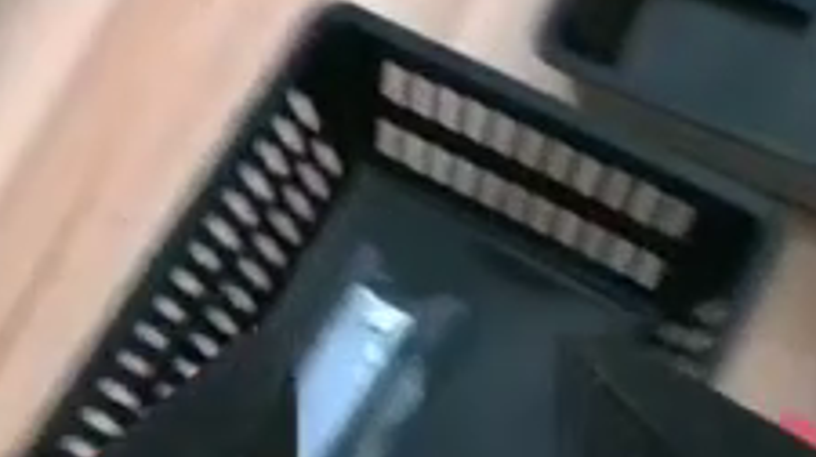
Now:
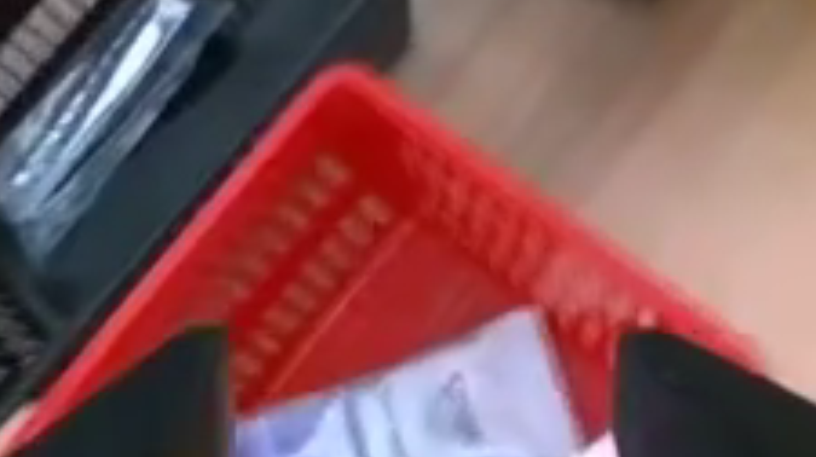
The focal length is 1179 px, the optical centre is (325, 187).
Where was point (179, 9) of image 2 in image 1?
[393, 317]
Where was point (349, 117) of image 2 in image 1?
out of view
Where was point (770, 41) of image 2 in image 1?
out of view
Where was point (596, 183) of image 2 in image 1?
out of view
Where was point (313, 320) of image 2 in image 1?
out of view
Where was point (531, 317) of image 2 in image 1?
out of view
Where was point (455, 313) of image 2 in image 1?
out of view
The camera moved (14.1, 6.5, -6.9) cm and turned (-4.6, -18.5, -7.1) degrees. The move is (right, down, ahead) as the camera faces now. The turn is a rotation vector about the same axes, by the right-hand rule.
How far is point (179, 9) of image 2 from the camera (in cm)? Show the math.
In image 1: (393, 317)
Lens distortion: small
Corrected for the turn = (393, 317) rotated by (4.6, 18.5, 7.1) degrees = (782, 260)
Shift in x = 782 - 179 = 603 px
Pixels from centre = 782 - 325 = 457 px
Depth = (focal length · move right - pixels from centre · move ahead) / shift = (1179 · 14.1 - 457 · (-6.9)) / 603 = (16623.9 - (-3153.3)) / 603 = 19777.2 / 603 = 32.8 cm
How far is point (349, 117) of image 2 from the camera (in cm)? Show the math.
In image 1: out of view, so can't triangulate
Depth ≈ 26.1 cm
